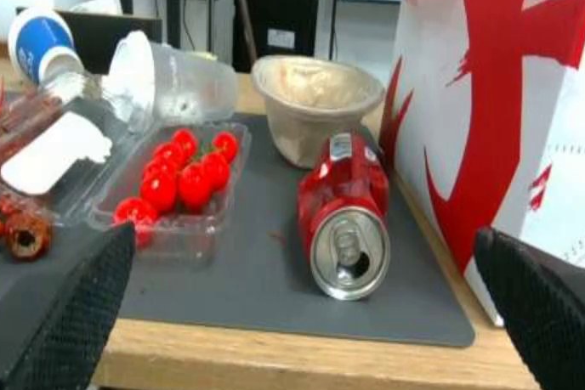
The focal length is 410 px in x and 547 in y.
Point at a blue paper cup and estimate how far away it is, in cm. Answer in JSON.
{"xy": [41, 39], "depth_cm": 57.6}
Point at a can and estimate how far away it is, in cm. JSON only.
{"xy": [343, 194], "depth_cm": 27.5}
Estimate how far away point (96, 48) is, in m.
0.729
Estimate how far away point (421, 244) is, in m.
0.355
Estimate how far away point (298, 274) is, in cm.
31.0
